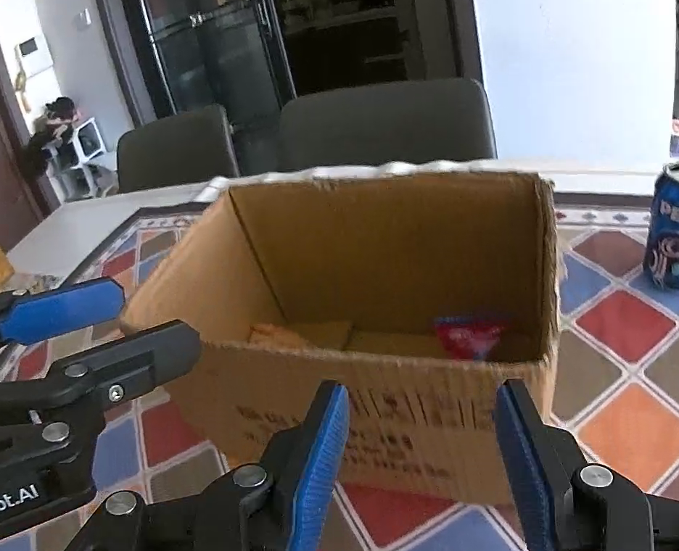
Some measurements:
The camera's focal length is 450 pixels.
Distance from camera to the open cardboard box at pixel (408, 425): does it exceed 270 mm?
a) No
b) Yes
a

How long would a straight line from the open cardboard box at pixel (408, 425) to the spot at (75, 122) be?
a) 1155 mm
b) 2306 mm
b

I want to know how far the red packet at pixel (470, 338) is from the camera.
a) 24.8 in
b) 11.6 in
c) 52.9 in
b

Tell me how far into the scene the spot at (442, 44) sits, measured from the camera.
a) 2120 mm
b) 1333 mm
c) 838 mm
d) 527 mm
b

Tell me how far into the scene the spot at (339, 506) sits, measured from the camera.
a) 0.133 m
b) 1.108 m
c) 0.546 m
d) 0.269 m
d

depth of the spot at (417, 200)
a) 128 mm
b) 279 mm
b

